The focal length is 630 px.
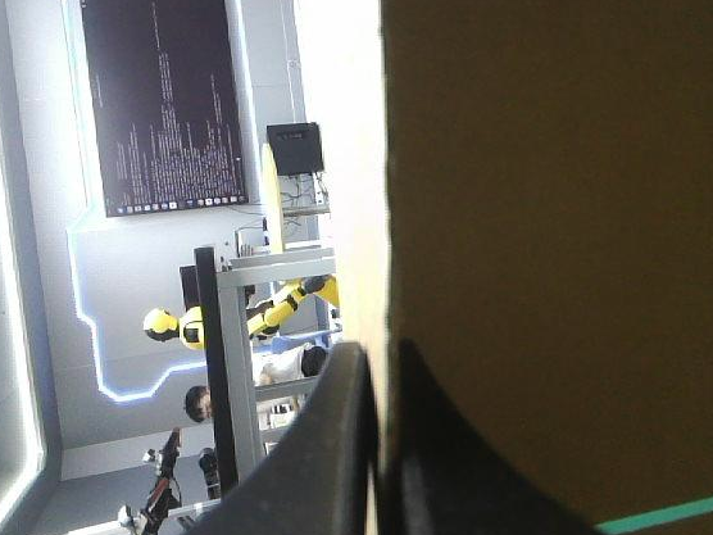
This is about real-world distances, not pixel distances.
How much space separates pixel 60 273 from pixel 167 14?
2.39 metres

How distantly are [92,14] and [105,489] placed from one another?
12.958 feet

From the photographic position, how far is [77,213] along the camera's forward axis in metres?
5.45

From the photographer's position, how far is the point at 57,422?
18.211 ft

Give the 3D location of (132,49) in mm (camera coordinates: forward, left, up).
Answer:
(5364, 1905, 1863)

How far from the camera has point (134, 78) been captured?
5.39 meters

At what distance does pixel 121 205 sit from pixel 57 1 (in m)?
1.77

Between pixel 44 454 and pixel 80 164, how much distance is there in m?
2.37

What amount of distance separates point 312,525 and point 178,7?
19.684 feet

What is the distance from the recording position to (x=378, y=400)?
10.3cm

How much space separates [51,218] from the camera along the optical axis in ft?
17.75

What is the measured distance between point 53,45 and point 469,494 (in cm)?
610.7

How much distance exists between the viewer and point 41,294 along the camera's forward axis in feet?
17.89

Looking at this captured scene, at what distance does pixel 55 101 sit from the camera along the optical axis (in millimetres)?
5338

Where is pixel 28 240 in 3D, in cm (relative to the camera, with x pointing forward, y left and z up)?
(530.7, 268.4, 22.8)

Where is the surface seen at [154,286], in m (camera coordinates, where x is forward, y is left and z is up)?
(5.623, 1.761, -0.163)

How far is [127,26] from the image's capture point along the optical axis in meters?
5.34

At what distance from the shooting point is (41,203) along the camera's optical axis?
5.39 m
